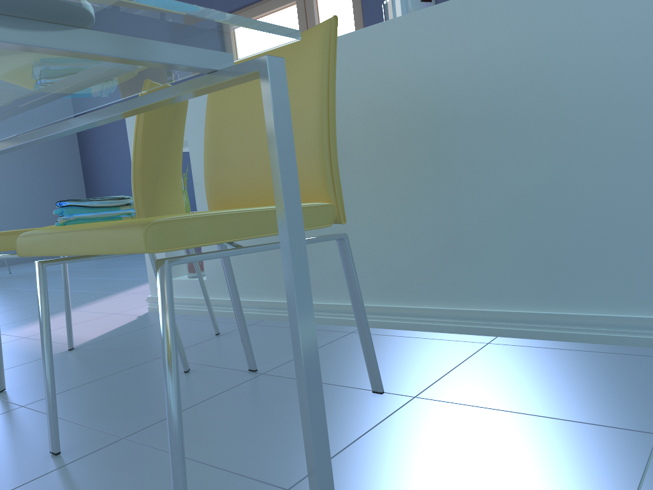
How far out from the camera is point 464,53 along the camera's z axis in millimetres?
1318

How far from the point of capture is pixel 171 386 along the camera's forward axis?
2.35 ft

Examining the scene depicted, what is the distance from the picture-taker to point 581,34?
1.16 meters

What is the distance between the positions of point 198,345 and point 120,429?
564 mm

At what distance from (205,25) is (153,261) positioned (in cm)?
82

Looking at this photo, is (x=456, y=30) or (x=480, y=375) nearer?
(x=480, y=375)

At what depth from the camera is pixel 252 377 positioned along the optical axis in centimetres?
126

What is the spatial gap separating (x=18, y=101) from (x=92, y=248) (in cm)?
29

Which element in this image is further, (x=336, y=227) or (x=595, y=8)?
(x=336, y=227)

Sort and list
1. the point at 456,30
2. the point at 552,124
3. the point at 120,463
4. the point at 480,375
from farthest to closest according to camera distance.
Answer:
the point at 456,30, the point at 552,124, the point at 480,375, the point at 120,463

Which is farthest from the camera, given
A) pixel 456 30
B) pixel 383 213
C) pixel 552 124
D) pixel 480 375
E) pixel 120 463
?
pixel 383 213

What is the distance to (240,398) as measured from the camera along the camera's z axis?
113cm

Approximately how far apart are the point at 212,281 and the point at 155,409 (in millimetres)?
883

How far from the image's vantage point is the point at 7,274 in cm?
479

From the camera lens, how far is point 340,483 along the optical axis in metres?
0.76

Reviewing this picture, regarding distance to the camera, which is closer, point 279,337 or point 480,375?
point 480,375

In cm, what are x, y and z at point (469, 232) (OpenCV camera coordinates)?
(35, -3, 137)

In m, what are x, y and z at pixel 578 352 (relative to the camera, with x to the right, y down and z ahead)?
(0.53, 0.22, 1.18)

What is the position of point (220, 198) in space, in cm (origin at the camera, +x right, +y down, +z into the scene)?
(-22, -10, 118)

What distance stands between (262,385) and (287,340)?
0.35 metres

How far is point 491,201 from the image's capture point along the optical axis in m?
1.33

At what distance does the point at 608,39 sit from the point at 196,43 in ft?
2.89

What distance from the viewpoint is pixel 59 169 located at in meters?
6.25
